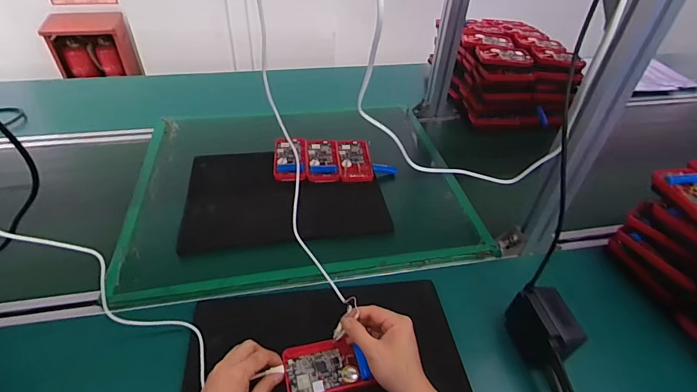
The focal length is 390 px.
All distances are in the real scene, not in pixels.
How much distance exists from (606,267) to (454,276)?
25.3 centimetres

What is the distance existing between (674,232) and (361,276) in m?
0.451

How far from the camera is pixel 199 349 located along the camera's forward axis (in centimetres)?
50.0

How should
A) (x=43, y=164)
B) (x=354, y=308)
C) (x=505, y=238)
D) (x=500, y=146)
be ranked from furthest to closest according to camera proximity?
(x=500, y=146)
(x=43, y=164)
(x=505, y=238)
(x=354, y=308)

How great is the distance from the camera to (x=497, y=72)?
91.6 centimetres

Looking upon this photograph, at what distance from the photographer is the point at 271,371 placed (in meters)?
0.466

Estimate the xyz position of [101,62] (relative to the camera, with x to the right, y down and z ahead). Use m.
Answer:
(-1.283, -0.696, 2.032)

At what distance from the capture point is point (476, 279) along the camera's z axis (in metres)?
0.645

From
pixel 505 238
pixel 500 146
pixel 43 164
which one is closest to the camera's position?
pixel 505 238

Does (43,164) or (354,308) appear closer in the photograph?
(354,308)

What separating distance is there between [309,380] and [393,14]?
117.2cm

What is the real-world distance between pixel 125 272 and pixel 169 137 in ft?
1.186

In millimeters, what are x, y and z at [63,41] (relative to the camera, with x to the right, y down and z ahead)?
(-1419, -769, 1948)

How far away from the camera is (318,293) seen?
1.796ft

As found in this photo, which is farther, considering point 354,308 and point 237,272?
point 237,272

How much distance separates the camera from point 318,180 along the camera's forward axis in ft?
2.415

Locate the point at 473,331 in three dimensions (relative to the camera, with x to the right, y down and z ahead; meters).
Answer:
(0.198, 0.215, 0.618)

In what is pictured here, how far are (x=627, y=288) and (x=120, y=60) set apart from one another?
7.655ft

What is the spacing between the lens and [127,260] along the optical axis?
0.591 metres

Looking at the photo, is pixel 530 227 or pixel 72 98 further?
pixel 72 98

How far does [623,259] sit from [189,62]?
1887mm

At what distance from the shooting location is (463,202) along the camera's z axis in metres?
0.729

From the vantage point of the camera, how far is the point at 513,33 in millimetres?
1046
